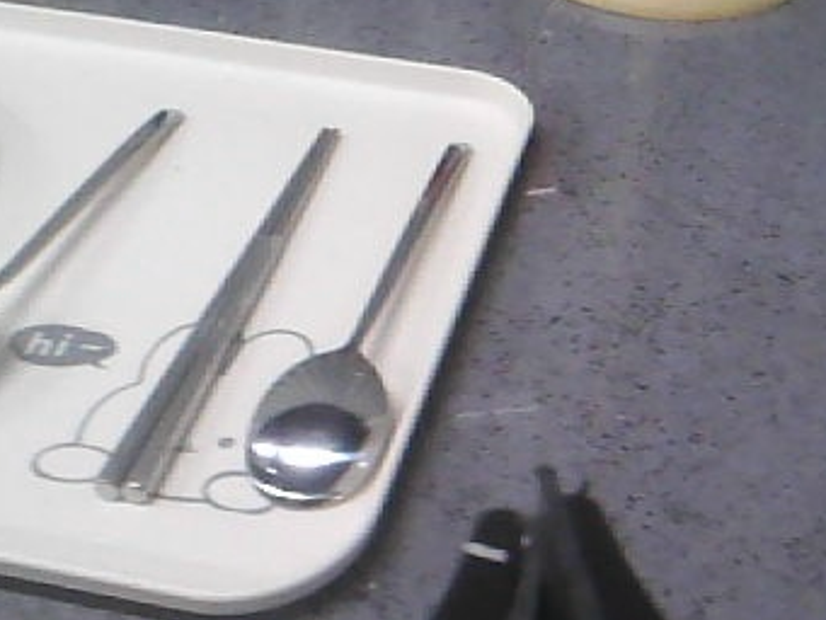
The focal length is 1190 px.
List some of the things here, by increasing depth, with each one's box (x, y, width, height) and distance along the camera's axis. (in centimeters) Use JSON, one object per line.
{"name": "silver knife", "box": [97, 128, 242, 376], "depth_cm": 31.4}
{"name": "silver spoon", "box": [245, 143, 225, 363], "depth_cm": 32.0}

